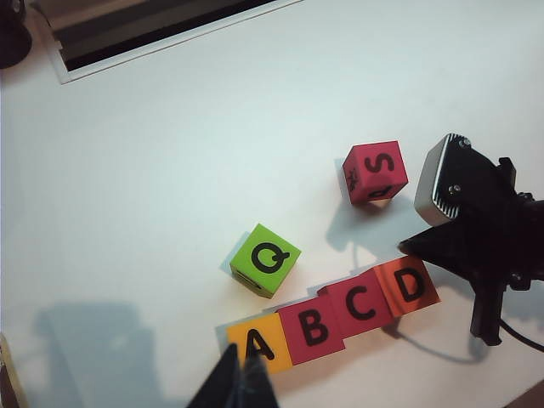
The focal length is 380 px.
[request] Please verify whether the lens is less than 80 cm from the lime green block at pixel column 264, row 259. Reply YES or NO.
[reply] YES.
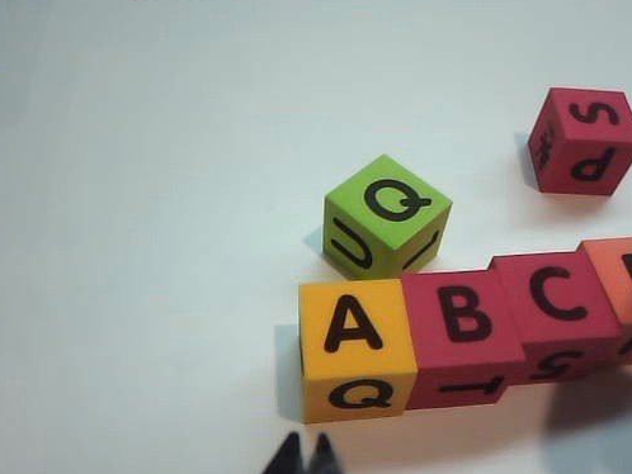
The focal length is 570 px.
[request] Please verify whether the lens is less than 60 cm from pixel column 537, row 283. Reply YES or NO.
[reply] YES.
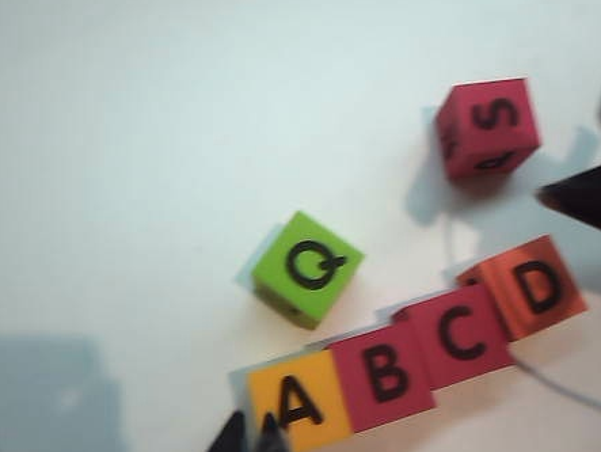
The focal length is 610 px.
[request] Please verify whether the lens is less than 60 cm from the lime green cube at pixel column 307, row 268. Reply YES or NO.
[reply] YES.
